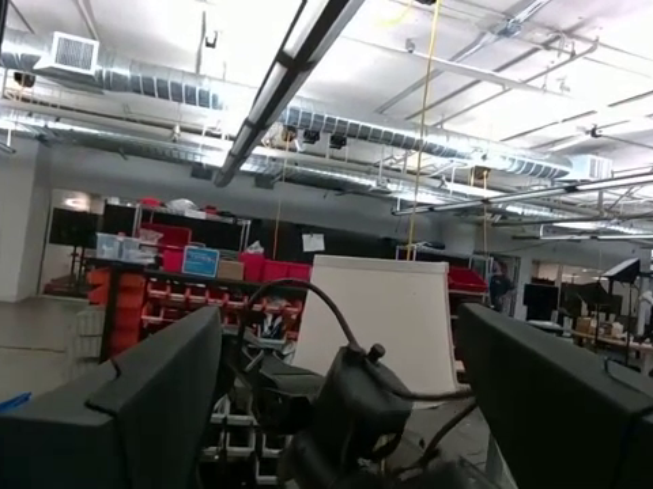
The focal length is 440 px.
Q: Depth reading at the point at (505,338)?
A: 8.7 centimetres
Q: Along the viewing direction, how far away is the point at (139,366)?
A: 6.9 centimetres
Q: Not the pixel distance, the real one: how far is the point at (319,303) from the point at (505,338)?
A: 62.1 centimetres
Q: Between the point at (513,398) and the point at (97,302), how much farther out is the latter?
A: 265.2 centimetres
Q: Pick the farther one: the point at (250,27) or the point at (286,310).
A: the point at (250,27)
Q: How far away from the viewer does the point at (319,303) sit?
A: 70.2 centimetres
